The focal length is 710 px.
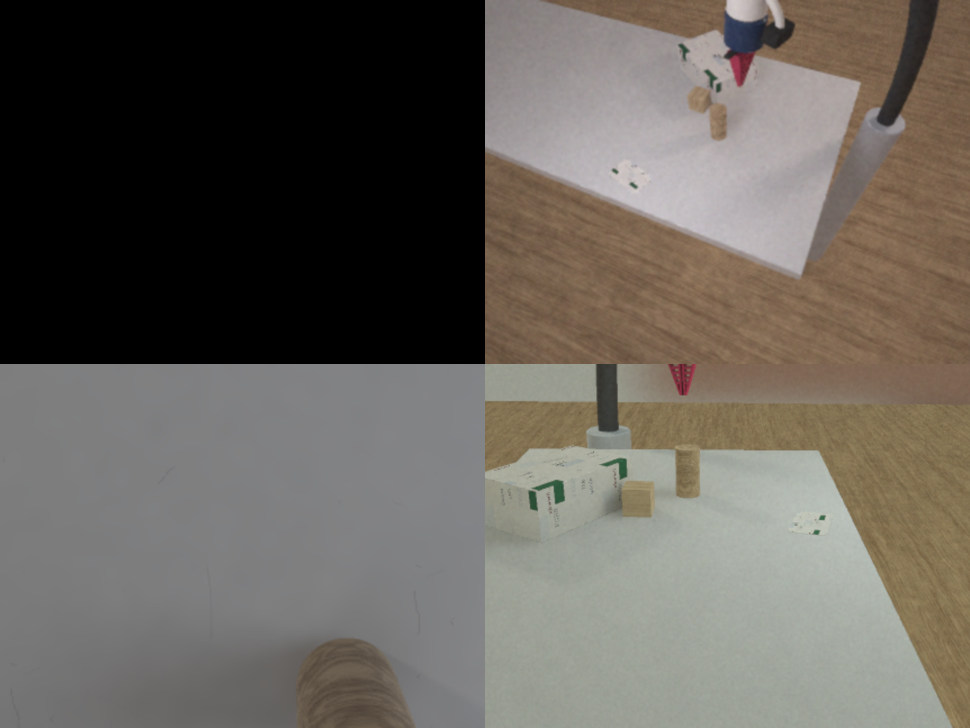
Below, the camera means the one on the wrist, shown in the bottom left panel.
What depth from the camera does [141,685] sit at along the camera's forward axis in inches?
11.10

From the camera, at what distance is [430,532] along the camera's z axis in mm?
263

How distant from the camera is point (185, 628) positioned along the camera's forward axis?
27.7 cm

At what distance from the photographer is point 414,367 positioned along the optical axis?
0.828 feet

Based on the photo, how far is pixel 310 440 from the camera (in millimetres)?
260

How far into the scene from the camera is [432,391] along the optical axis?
25.4cm
